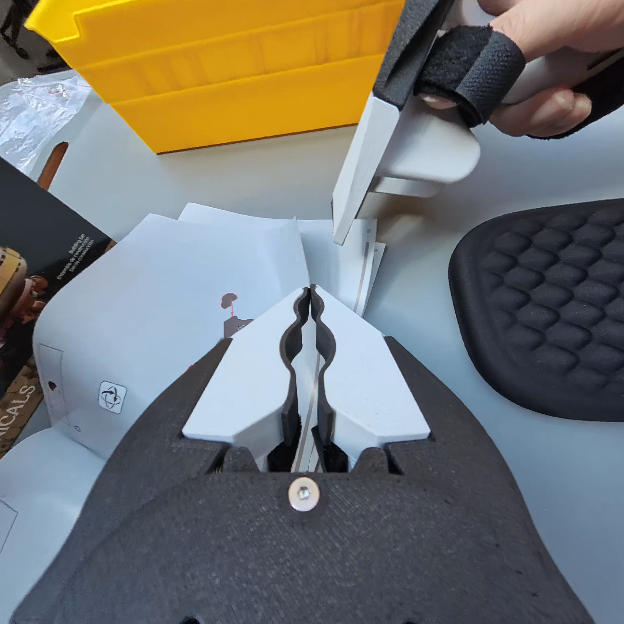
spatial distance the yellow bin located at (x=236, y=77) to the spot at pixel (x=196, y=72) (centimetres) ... 3
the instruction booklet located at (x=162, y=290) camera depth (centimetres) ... 20
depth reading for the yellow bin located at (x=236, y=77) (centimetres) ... 20
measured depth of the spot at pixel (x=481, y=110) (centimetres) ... 11
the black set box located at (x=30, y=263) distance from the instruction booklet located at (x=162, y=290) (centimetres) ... 7
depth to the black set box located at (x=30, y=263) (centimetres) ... 16
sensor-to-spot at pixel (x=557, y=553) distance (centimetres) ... 12
